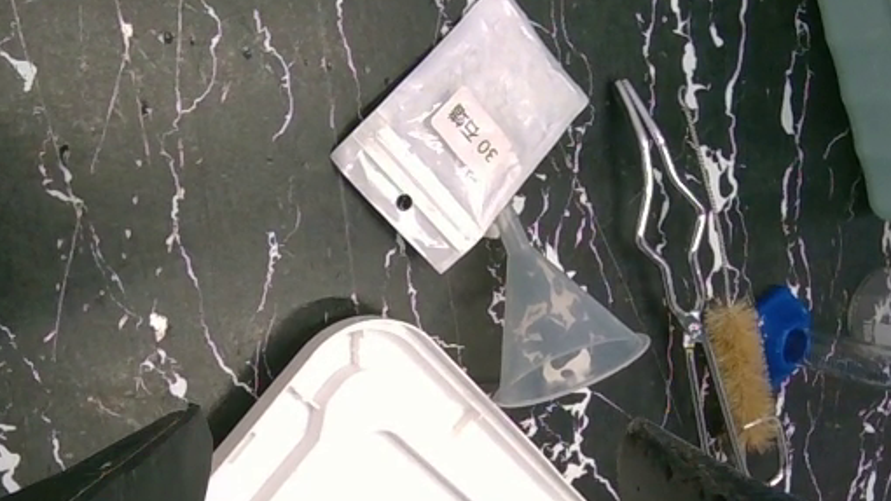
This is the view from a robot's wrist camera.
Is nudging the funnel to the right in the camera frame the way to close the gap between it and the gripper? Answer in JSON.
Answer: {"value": "no"}
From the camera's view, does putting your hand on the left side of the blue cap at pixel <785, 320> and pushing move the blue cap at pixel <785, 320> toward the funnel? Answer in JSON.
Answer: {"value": "no"}
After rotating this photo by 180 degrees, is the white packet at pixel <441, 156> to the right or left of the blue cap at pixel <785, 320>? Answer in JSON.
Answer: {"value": "right"}
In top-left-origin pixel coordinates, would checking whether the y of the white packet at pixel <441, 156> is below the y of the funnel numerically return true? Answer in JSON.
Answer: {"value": "yes"}
